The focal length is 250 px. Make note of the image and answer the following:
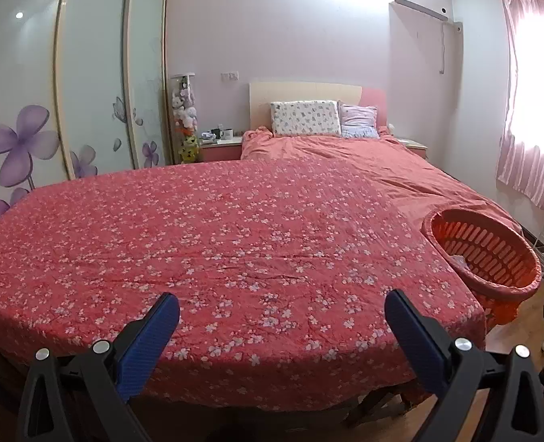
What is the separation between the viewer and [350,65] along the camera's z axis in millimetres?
2181

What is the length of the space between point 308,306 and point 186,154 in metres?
2.42

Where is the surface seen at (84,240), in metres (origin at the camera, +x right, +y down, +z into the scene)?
(-0.327, 0.032, 0.339)

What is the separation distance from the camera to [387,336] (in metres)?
0.20

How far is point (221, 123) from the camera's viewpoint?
2.42m

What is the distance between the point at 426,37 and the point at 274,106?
2.19m

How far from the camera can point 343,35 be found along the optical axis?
2010mm

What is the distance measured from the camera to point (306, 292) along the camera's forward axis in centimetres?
25.3

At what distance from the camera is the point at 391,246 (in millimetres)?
317

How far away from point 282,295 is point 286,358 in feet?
0.24

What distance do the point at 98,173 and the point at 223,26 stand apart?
74.70 inches

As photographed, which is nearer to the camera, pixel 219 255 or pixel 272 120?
pixel 219 255

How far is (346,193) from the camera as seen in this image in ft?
1.56

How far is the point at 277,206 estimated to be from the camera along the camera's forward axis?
1.394ft

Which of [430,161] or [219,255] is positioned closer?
[219,255]

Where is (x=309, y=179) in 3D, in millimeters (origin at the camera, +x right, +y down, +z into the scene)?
(83, -92, 543)

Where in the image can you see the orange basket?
[496, 258]

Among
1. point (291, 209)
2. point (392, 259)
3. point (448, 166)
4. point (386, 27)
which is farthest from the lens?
point (448, 166)
